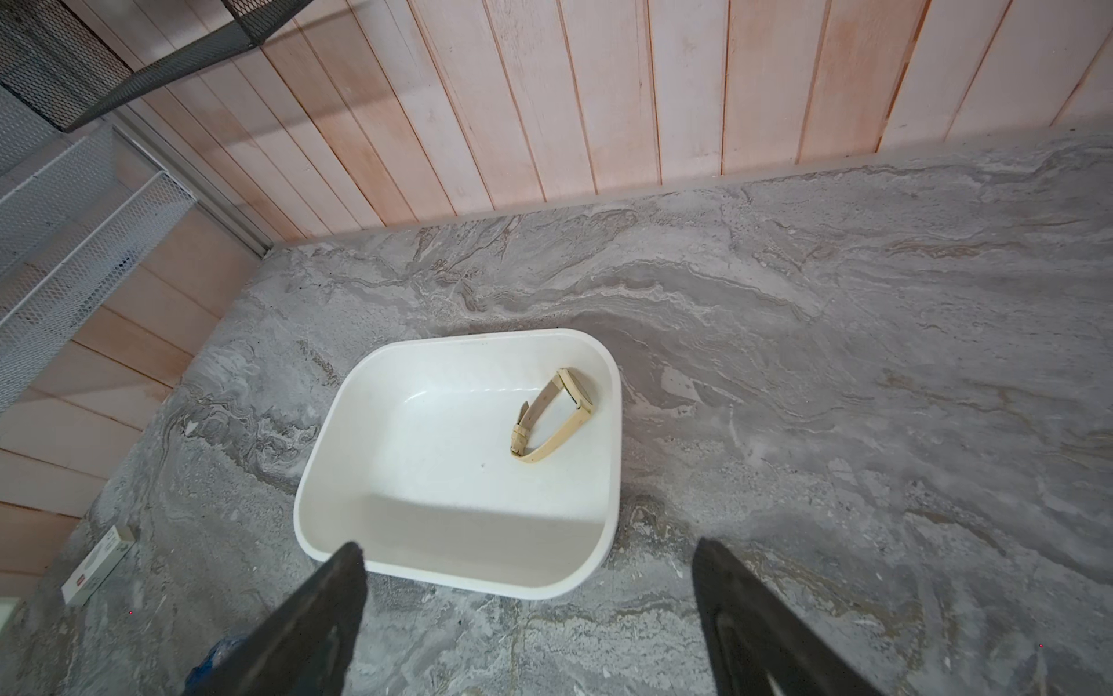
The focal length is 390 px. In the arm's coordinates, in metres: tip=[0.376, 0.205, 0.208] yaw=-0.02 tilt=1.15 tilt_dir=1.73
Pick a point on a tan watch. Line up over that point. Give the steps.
Tan watch: pixel (566, 383)
Spot straight below the gripper: (645, 625)
Gap right in the picture: about -0.033 m
Gap up in the picture: about 0.143 m
Picture right, in the arm's axes = (cos(yaw), sin(yaw)) = (cos(-0.02), sin(-0.02)) = (1.000, -0.020)
Picture up, in the arm's axes = (-sin(yaw), cos(yaw)) = (0.020, 1.000)
Move = gap right * picture right + gap up * picture up = -0.033 * (1.000, -0.020) + 0.143 * (0.020, 1.000) = (-0.030, 0.144) m
Target = tip + move = (0.376, 0.205) + (-0.030, 0.144) = (0.346, 0.349) m
Distance to move = sqrt((-0.030)^2 + 0.144^2) = 0.147 m
Lined up to begin with (within 0.02 m)? 0.147 >= 0.02, so no
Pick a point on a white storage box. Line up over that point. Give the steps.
White storage box: pixel (415, 484)
Spot straight below the gripper: (645, 625)
Gap right in the picture: about -0.183 m
Gap up in the picture: about 0.097 m
Picture right, in the arm's axes = (cos(yaw), sin(yaw)) = (cos(-0.02), sin(-0.02)) = (1.000, -0.020)
Picture up, in the arm's axes = (-sin(yaw), cos(yaw)) = (0.020, 1.000)
Move = gap right * picture right + gap up * picture up = -0.183 * (1.000, -0.020) + 0.097 * (0.020, 1.000) = (-0.181, 0.101) m
Target = tip + move = (0.376, 0.205) + (-0.181, 0.101) = (0.195, 0.306) m
Distance to move = sqrt((-0.181)^2 + 0.101^2) = 0.207 m
Lined up to begin with (within 0.02 m)? 0.207 >= 0.02, so no
